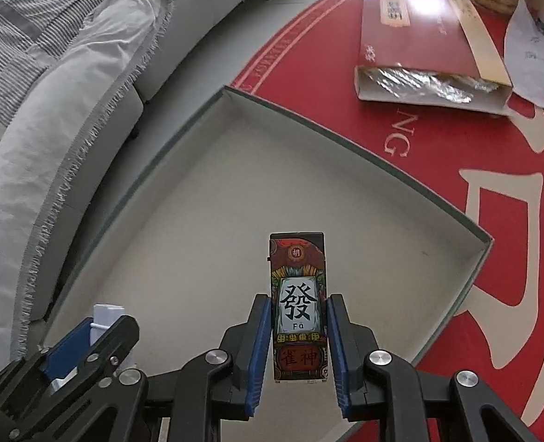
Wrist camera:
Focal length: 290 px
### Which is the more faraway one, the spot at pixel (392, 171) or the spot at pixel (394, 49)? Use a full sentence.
When the spot at pixel (392, 171) and the spot at pixel (394, 49) are compared by camera distance, the farther is the spot at pixel (394, 49).

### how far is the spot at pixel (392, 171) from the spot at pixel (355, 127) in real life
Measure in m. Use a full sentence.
A string stretched from the spot at pixel (355, 127) to the spot at pixel (392, 171) would measure 0.068 meters.

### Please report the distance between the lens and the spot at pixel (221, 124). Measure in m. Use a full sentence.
The distance from the camera to the spot at pixel (221, 124) is 0.217 meters.

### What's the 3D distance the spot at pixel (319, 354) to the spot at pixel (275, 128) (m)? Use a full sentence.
From the spot at pixel (319, 354) to the spot at pixel (275, 128) it is 0.149 meters.

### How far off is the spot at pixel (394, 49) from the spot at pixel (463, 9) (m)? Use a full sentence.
The segment joining the spot at pixel (463, 9) and the spot at pixel (394, 49) has a length of 0.125 meters.

